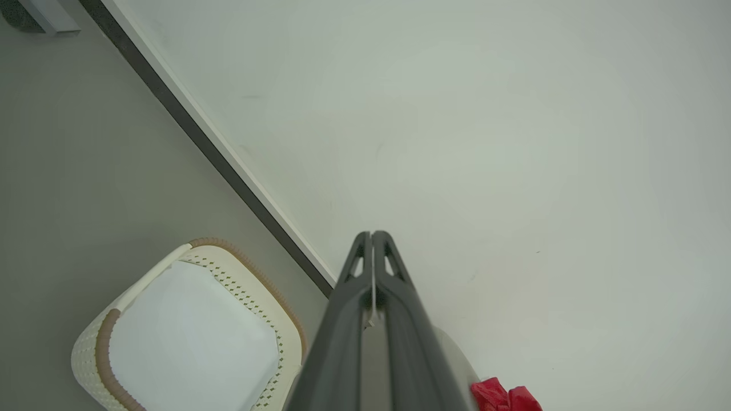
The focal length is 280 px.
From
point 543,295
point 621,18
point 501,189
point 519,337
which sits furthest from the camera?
point 519,337

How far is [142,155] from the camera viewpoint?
51.5 centimetres

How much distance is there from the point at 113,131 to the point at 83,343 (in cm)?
37.6

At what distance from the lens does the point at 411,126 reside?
55.5 cm

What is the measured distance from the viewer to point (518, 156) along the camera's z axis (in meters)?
0.559

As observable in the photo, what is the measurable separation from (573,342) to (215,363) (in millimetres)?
987

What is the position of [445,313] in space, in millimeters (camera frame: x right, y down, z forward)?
(240, 292, 849)

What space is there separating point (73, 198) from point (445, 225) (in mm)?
690

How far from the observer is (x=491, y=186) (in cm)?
60.3

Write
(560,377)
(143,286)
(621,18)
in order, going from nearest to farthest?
1. (143,286)
2. (621,18)
3. (560,377)

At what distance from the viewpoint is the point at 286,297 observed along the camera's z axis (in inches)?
28.64

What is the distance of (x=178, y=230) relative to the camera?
0.531m

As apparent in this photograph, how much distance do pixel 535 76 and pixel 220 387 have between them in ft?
2.419

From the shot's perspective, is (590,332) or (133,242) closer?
(133,242)

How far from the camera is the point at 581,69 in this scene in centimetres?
46.0

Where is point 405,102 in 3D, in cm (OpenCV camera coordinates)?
(7.5, -22.0, 53.1)

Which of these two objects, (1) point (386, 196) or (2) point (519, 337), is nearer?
(1) point (386, 196)

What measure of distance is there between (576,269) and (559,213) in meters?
0.189

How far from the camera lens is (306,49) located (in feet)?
1.648

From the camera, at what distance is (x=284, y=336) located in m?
0.524

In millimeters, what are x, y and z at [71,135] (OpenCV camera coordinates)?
(-471, -131, 421)

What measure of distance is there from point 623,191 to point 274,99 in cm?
74.7

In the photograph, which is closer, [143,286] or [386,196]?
[143,286]
